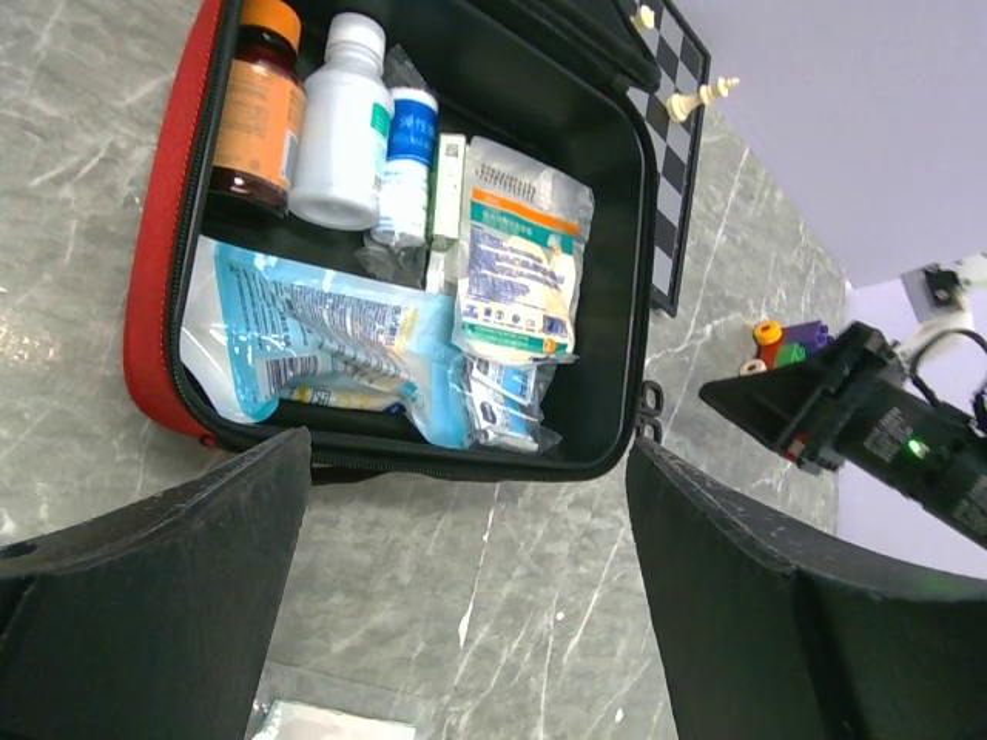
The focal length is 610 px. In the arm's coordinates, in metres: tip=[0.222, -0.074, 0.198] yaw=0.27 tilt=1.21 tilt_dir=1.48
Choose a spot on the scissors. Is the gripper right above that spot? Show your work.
Scissors: pixel (653, 396)
Going straight down, the gripper lands at: (208, 460)
Error right in the picture ≈ 0.366 m
Error up in the picture ≈ 0.069 m
Picture right, in the arm's axes = (cos(yaw), sin(yaw)) = (cos(0.27), sin(0.27)) = (0.964, 0.267)
Picture up, in the arm's axes = (-sin(yaw), cos(yaw)) = (-0.267, 0.964)
Move = error right × picture right + error up × picture up = 0.366 × (0.964, 0.267) + 0.069 × (-0.267, 0.964) = (0.334, 0.164) m
Goal = tip + move = (0.222, -0.074) + (0.334, 0.164) = (0.556, 0.090) m
Length of the move = √(0.334² + 0.164²) = 0.372 m
Lined up (within 0.02 m)? 0.372 ≥ 0.02, so no
